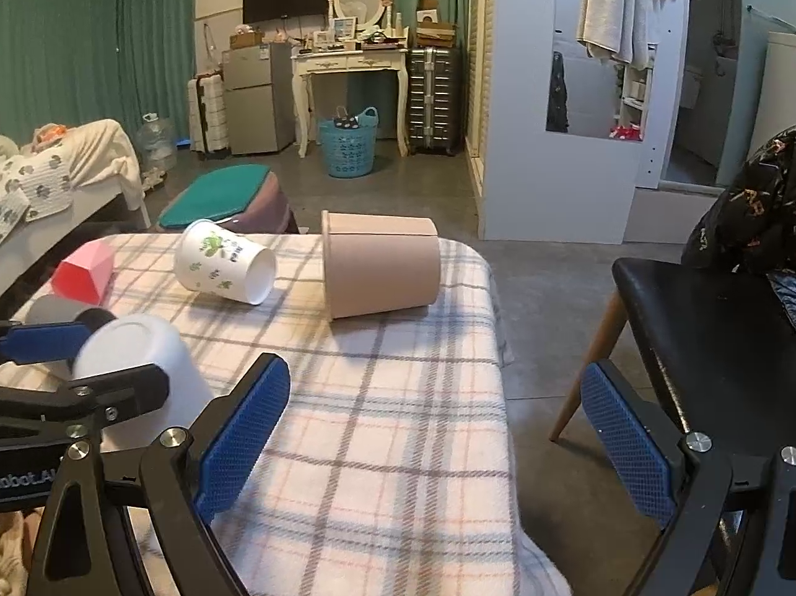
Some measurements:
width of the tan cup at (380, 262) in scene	9 cm
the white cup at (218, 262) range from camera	29 cm
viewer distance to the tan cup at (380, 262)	27 cm
